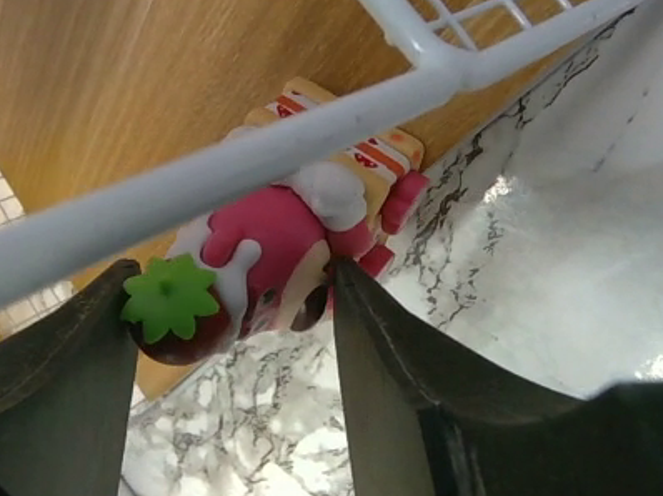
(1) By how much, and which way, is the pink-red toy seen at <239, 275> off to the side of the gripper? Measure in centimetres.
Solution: right 0.1 cm
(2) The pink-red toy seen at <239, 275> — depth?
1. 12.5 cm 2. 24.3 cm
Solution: 1
